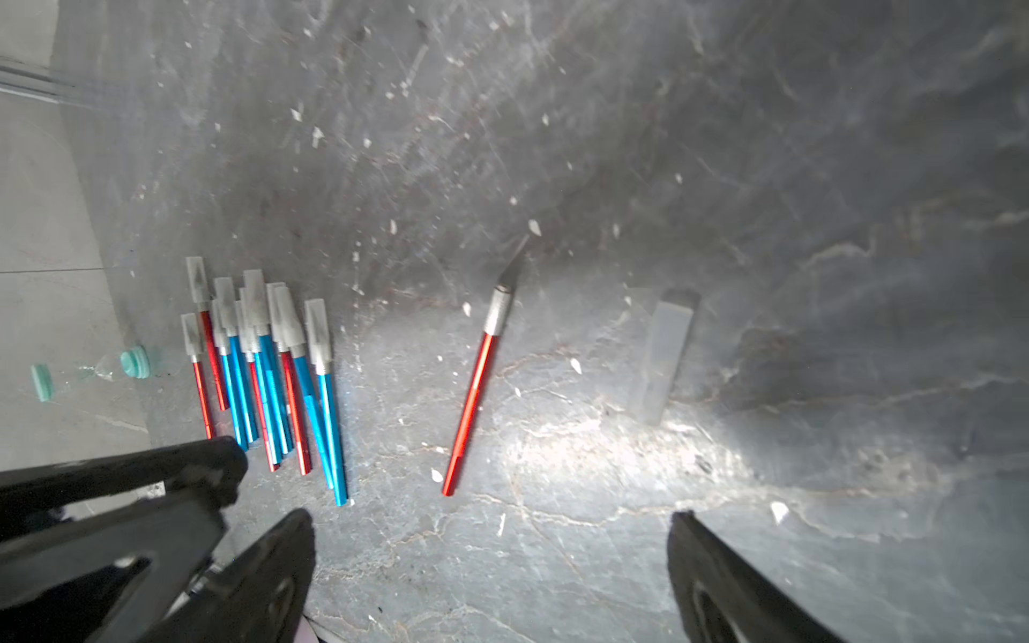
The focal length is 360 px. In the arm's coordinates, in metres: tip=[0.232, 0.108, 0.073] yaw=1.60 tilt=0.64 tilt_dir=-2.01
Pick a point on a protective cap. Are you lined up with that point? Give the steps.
Protective cap: at (319, 342)
Where the gripper would land, going straight down: (589, 422)
Gap right in the image ≈ -0.183 m
Gap up in the image ≈ 0.008 m
Image right, in the arm's axes = (cos(yaw), sin(yaw)) = (cos(1.60), sin(1.60)) = (-0.029, 1.000)
Image up, in the arm's axes = (-sin(yaw), cos(yaw)) = (-1.000, -0.029)
Move = gap right * image right + gap up * image up = -0.183 * (-0.029, 1.000) + 0.008 * (-1.000, -0.029) = (-0.003, -0.183) m
Target = tip + move = (0.232, 0.108) + (-0.003, -0.183) = (0.229, -0.075) m
Distance to move = sqrt((-0.003)^2 + (-0.183)^2) = 0.183 m
Lined up (within 0.02 m)? 0.183 >= 0.02, so no
